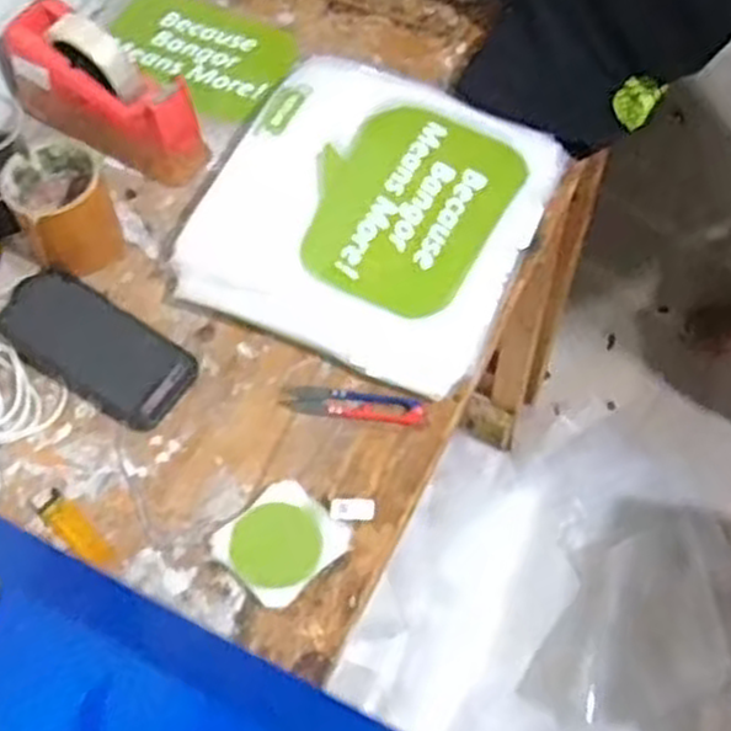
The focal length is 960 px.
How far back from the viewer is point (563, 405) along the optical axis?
1.517m

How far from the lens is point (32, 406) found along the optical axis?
786 millimetres

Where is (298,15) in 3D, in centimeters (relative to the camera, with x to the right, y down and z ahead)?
(-7.0, -35.0, 99.9)

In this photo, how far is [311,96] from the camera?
89.5 cm

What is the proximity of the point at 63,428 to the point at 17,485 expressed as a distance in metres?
0.060

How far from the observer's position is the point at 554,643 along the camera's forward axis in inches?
53.29

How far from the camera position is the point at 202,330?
2.722 feet

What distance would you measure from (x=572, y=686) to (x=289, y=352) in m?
0.779

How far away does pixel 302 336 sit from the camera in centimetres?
79.7

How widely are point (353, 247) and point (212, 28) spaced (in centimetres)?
33.5

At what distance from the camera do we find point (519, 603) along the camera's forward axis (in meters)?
1.373

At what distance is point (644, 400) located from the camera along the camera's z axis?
154.7cm

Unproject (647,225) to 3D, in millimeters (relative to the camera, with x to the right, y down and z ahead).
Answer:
(519, -250, 1817)

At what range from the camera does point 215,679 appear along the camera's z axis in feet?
1.708

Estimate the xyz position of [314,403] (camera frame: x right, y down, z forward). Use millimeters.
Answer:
(-43, 34, 782)

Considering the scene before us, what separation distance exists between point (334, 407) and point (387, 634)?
65.6cm
